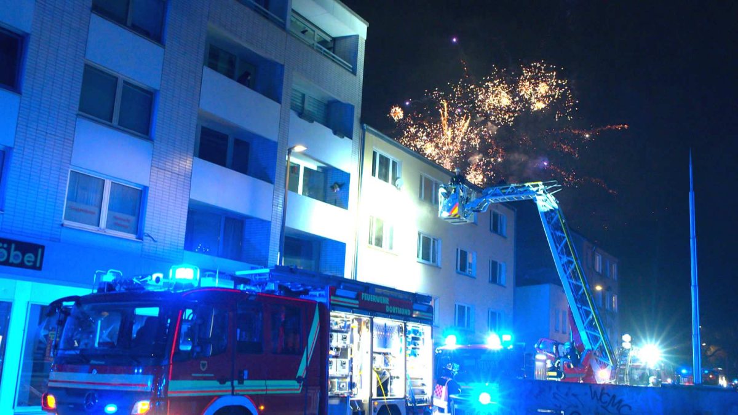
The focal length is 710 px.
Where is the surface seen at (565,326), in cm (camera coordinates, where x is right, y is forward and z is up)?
(1134, 4088, -685)

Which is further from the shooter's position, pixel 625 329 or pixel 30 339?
pixel 625 329

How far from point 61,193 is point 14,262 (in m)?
1.90

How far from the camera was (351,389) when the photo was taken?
1288 centimetres

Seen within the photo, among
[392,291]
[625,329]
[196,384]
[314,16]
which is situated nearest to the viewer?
[196,384]

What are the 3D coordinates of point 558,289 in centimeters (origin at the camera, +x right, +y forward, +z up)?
(1054, 3947, -459)

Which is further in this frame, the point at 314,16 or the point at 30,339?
the point at 314,16

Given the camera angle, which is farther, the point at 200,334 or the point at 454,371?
the point at 454,371

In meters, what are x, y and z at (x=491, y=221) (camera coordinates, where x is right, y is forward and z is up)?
(5.93, 34.25, -0.68)

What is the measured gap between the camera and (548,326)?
124 feet

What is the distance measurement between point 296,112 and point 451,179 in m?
5.71

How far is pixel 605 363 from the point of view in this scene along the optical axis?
22031 millimetres

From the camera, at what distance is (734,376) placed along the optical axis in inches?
2493

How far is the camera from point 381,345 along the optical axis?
45.6ft

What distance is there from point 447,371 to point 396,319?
14.9ft

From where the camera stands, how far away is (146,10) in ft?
58.4

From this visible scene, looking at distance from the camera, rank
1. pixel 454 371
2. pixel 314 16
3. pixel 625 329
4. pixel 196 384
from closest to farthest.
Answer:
pixel 196 384 → pixel 454 371 → pixel 314 16 → pixel 625 329

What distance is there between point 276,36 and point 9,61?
28.4 ft

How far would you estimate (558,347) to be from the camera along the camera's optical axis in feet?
72.2

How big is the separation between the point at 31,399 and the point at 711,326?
177 feet

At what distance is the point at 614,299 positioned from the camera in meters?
53.2

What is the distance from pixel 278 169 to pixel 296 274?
30.5ft

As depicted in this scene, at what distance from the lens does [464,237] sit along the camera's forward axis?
31422 millimetres
